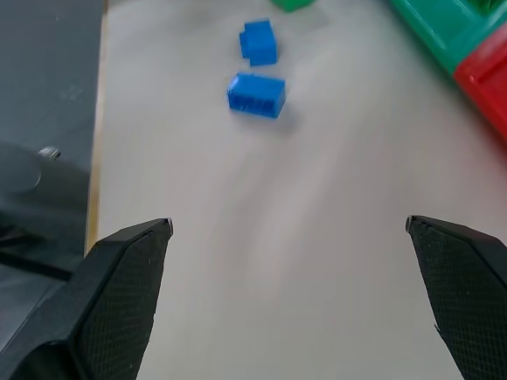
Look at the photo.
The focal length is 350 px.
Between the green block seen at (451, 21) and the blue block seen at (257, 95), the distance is 0.125 metres.
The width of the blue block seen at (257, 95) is 0.024 metres.
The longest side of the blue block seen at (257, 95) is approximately 0.036 metres.
